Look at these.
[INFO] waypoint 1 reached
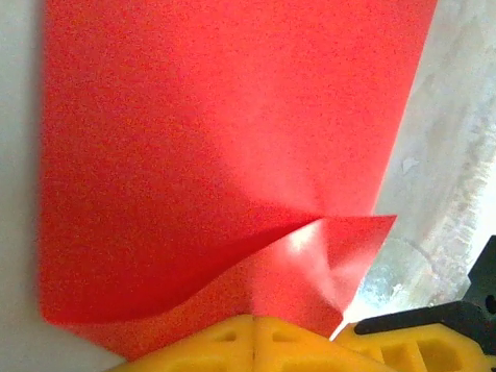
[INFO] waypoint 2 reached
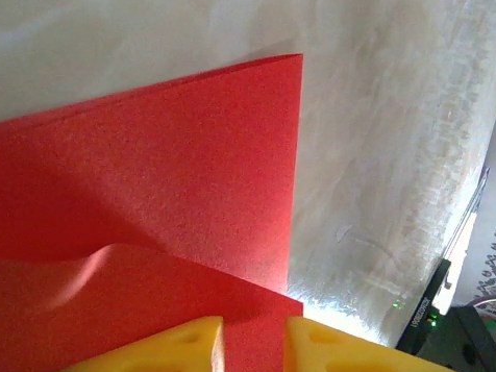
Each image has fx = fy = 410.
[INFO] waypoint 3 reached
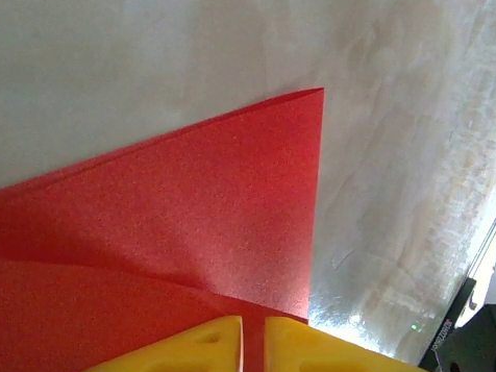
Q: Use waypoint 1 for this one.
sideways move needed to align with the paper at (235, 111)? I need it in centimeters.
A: 0.3 cm to the left
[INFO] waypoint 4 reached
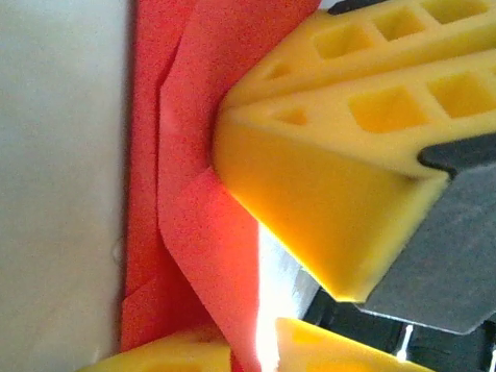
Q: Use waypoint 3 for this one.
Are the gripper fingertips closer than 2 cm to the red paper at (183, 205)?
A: No
